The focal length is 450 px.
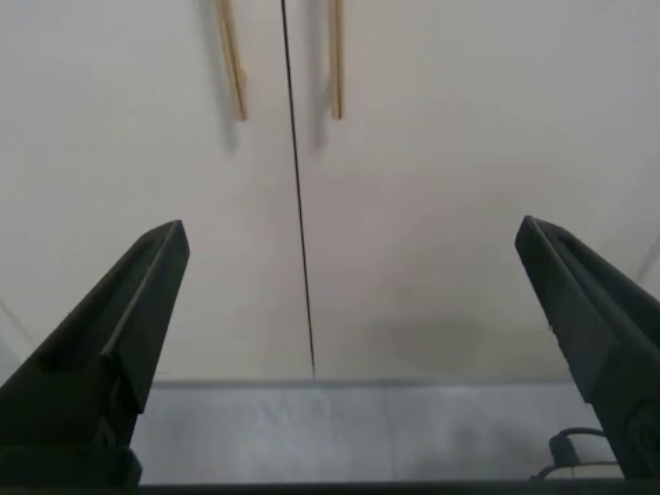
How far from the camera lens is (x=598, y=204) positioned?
0.47 metres

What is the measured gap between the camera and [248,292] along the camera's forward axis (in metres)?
0.55

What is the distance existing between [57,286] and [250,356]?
271 mm

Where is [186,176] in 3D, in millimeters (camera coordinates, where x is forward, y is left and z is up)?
(429, 138, 68)

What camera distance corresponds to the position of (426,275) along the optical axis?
1.786ft

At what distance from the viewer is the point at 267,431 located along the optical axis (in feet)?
2.54

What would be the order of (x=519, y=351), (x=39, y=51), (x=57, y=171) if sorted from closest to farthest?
(x=39, y=51), (x=57, y=171), (x=519, y=351)

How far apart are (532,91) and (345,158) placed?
170mm

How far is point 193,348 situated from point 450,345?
0.37 metres

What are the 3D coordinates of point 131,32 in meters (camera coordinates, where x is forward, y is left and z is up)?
(0.335, 0.150, 0.162)

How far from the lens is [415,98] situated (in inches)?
15.12

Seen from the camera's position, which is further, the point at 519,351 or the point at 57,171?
the point at 519,351

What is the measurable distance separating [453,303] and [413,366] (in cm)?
16.0

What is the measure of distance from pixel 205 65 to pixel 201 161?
0.303 feet

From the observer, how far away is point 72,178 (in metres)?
0.42

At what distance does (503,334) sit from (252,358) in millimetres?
364

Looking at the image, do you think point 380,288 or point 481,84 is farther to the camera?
point 380,288

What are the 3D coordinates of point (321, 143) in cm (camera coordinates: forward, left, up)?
(41.1, 0.8, 9.5)

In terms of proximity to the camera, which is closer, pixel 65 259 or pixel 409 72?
pixel 409 72

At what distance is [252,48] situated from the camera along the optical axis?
1.146 feet

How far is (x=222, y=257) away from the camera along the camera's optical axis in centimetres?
50.8

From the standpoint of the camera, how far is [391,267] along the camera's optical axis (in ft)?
1.75

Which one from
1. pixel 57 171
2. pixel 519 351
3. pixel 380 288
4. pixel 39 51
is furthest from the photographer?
pixel 519 351
